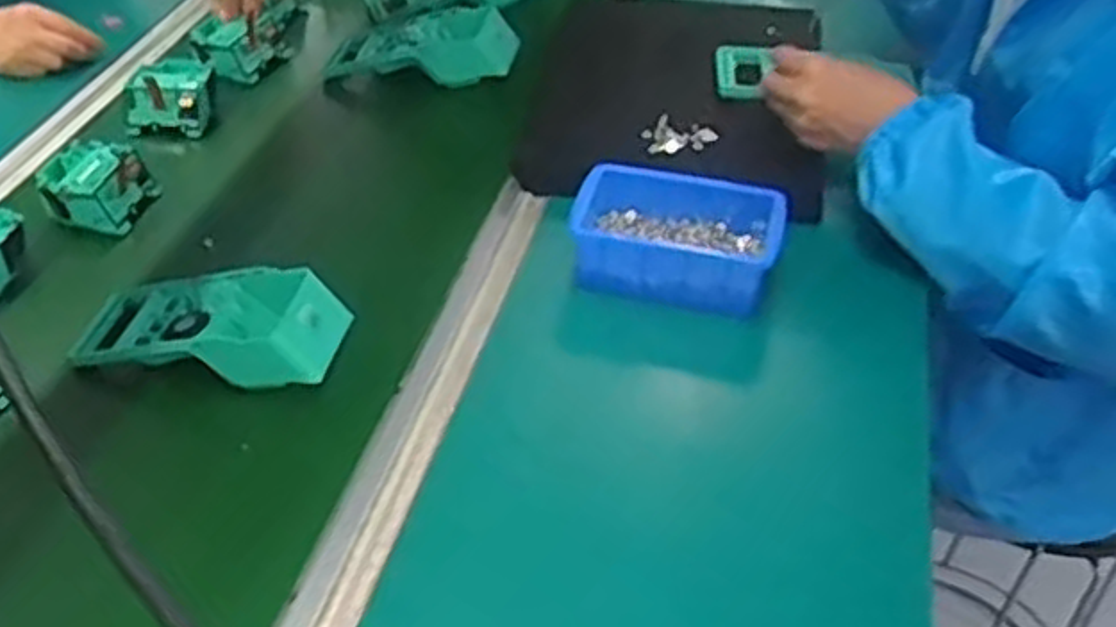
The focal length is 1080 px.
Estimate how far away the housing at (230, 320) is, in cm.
75.5
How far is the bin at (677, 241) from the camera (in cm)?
82.3
